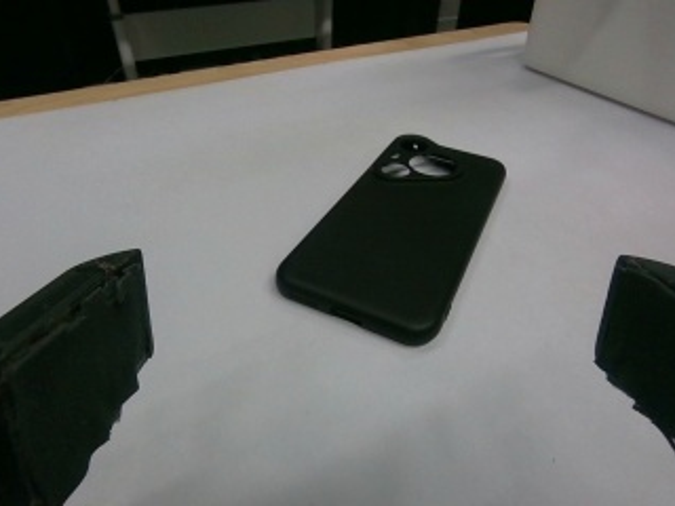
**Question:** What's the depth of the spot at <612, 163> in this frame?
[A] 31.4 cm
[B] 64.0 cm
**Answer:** A

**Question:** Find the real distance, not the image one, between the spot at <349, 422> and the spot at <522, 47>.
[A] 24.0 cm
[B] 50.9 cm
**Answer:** B

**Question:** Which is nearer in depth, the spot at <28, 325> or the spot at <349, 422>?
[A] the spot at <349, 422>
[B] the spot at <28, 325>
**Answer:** B

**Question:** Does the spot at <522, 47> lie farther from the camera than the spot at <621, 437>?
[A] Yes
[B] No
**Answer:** A

